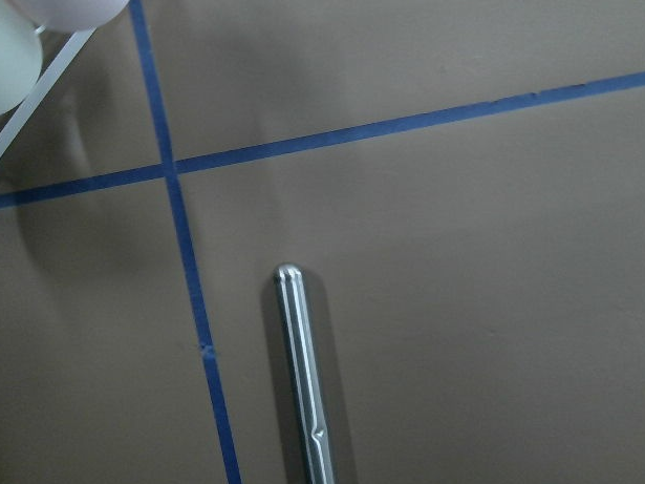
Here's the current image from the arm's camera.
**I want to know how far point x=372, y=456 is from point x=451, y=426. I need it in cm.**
~6.1 cm.

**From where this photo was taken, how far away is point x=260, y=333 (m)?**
~0.354 m.

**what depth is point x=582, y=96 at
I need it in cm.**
~34.6 cm.

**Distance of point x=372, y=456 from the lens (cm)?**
~35.6 cm.

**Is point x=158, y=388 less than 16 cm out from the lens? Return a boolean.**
False

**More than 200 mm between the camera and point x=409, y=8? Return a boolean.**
True

